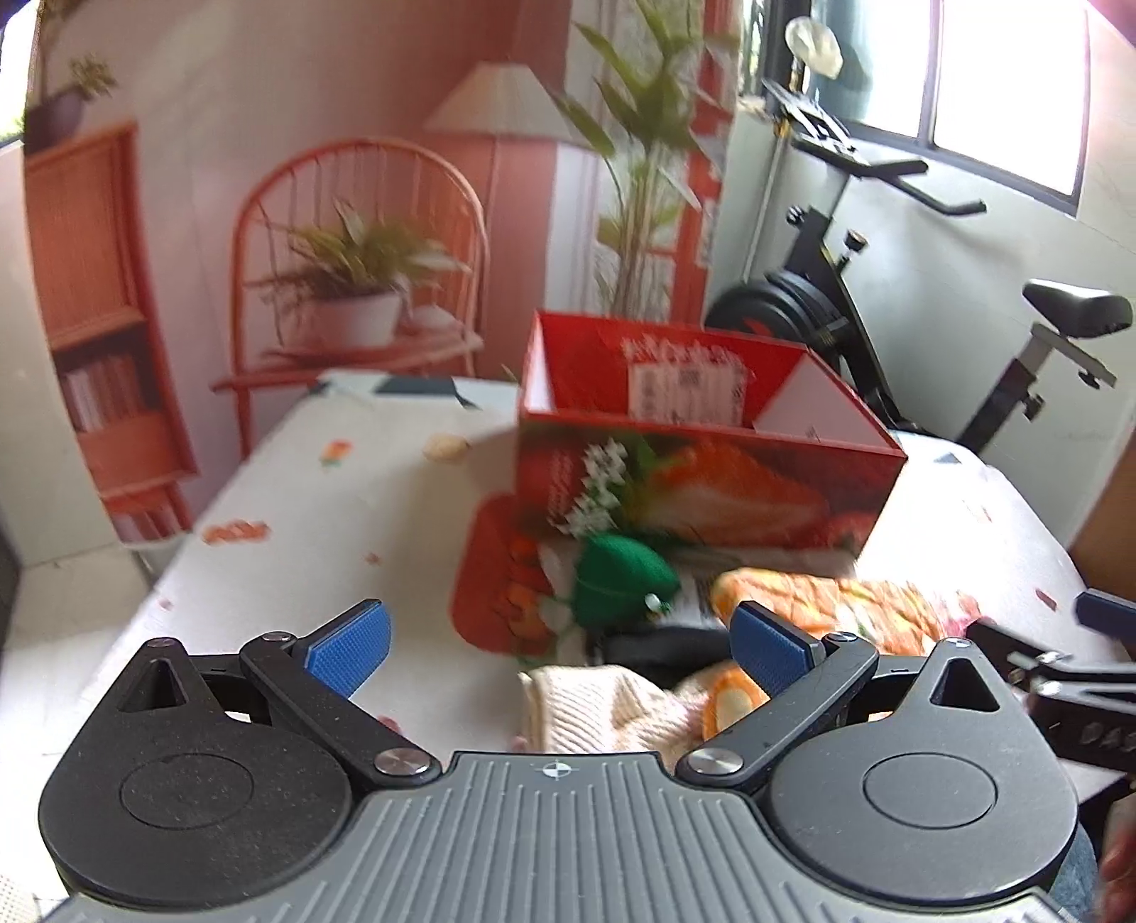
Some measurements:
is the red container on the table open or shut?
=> open at the top
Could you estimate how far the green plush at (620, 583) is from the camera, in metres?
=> 0.309m
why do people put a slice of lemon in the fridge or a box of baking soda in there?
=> they help cut down on bad smells inside the fridge.
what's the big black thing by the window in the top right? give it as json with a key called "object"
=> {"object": "exercise bike"}
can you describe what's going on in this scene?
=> a two-jawed gripper with blue pads is facing a white table with a red box and a small pile of soft-looking things, including a green item and a cream ribbed cloth. behind the table is a backdrop showing a wooden chair, a lamp and potted plants. there's an exercise bike near a bright window on the right.
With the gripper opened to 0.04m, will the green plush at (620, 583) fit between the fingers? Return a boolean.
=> false
